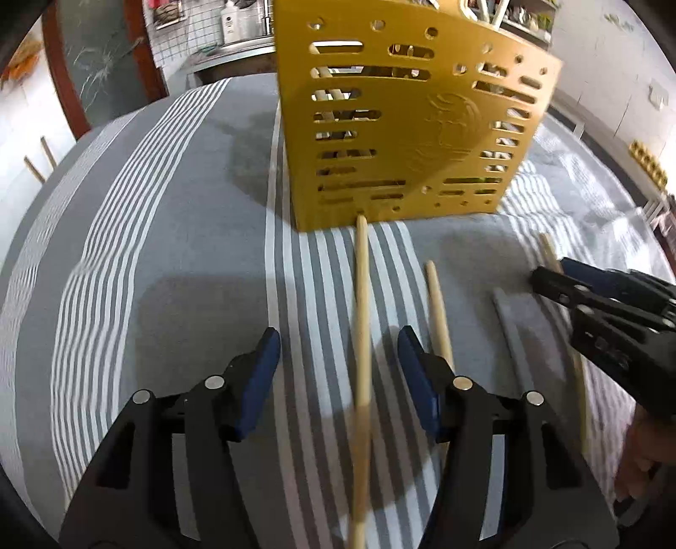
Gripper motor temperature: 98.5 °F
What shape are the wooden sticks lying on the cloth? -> long, thin and straight
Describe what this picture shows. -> A black gripper with blue pads reaches over a table with a grey and white striped cloth, where several thin sticks lie near a yellow slotted container, and another gripper is at the right.
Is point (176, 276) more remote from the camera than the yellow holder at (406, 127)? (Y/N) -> Y
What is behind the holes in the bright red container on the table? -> The container with holes is yellow, not red, and parts of what's behind the holes are hard to make out.
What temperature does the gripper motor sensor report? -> 98.5 °F
